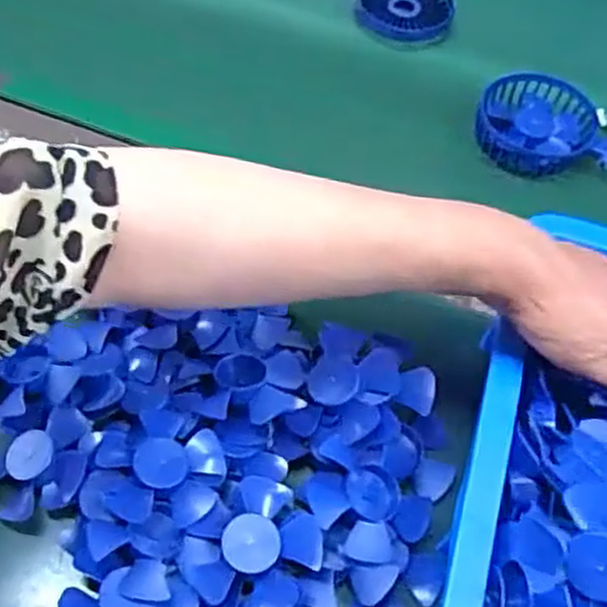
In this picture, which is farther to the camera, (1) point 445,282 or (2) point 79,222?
(1) point 445,282

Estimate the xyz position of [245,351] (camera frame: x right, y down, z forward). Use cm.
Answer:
(-3.7, 3.0, 47.5)

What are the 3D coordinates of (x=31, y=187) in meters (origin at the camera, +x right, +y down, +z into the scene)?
(-0.114, -0.049, 0.308)

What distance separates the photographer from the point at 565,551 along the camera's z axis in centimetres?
37.0

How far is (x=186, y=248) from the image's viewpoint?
0.350 meters

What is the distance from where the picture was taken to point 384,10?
0.707m

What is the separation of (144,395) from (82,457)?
0.054 metres

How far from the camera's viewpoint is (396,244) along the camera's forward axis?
373 mm

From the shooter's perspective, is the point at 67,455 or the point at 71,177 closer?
the point at 71,177

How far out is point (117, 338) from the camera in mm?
477

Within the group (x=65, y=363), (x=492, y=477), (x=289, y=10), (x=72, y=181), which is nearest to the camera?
(x=72, y=181)

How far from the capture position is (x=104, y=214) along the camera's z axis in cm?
32.6

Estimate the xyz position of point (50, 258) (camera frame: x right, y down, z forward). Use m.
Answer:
(-0.110, -0.020, 0.320)

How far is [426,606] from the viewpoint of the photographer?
43.3 centimetres

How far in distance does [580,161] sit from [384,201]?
0.304 m

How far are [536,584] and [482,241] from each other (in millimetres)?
161

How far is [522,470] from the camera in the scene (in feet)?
1.390

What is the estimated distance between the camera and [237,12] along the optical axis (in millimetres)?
703

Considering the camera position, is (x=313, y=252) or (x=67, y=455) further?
(x=67, y=455)

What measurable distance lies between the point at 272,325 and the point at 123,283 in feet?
0.541

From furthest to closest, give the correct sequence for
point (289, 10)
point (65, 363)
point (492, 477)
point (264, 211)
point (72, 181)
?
point (289, 10) → point (65, 363) → point (492, 477) → point (264, 211) → point (72, 181)

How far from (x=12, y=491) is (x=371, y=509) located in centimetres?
20.6

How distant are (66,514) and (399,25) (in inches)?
20.07
